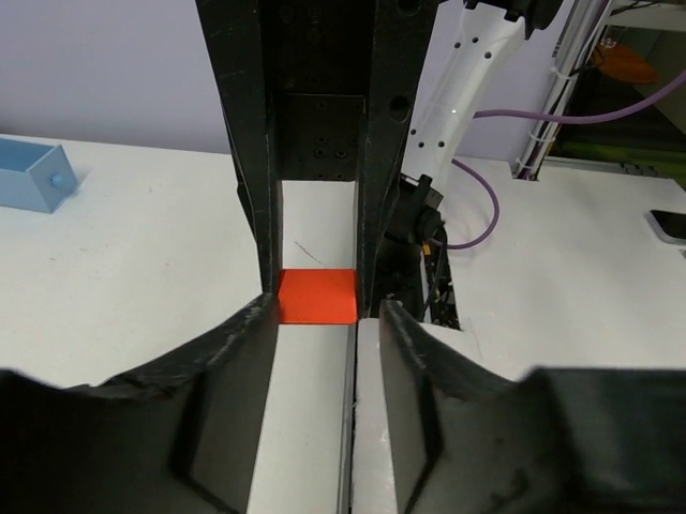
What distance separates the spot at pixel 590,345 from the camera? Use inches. About 20.6 inches.
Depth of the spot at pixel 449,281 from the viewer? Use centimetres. The camera is 58.1 centimetres from the spot at pixel 449,281.
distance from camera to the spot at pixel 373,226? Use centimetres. 16.0 centimetres.
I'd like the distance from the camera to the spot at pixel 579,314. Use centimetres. Close to 55.6 centimetres.
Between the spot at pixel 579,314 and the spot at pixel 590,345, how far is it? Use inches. It comes to 1.9 inches.
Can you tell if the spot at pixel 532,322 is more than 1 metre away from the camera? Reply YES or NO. NO.
